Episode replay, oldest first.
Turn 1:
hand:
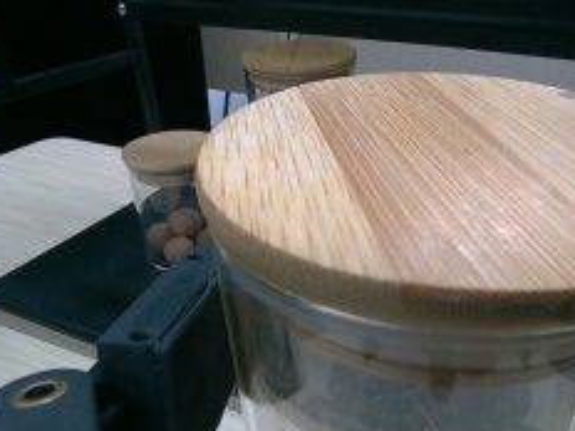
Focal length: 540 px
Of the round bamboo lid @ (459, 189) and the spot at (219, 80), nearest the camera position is the round bamboo lid @ (459, 189).
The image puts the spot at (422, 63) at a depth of 162.7 cm.
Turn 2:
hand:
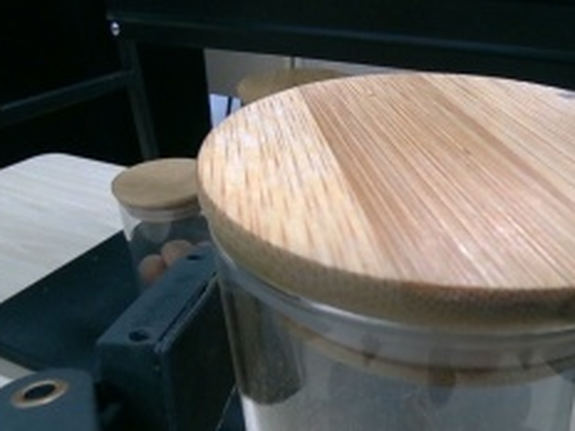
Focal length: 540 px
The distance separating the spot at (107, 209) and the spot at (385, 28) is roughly 34.1 cm.
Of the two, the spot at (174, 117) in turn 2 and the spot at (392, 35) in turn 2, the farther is the spot at (174, 117) in turn 2.
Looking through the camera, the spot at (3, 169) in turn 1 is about 62.9 cm away.
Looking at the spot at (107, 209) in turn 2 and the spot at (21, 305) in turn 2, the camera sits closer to the spot at (21, 305) in turn 2.
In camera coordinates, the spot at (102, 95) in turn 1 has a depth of 162.5 cm.
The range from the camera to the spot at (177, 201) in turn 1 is 38.3 cm.
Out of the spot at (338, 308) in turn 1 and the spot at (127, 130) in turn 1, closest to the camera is the spot at (338, 308) in turn 1.
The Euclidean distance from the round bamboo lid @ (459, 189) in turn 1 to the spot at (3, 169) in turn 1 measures 65.8 cm.
